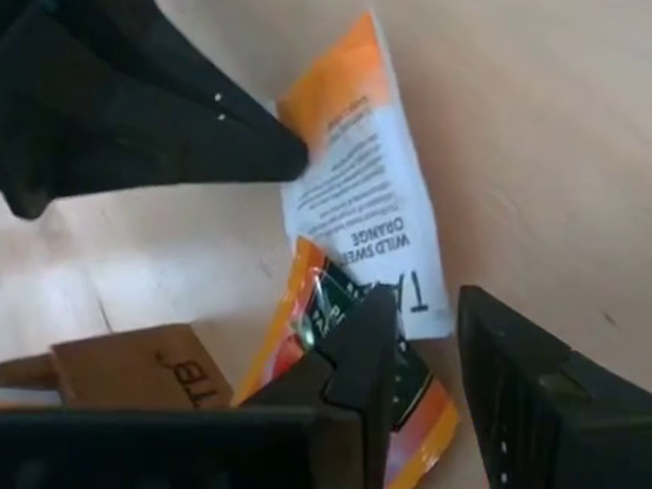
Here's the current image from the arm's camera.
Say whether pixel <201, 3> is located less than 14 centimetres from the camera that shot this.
nope
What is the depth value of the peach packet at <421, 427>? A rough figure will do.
12 centimetres
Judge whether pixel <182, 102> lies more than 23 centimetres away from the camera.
nope
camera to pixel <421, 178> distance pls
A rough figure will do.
12 centimetres
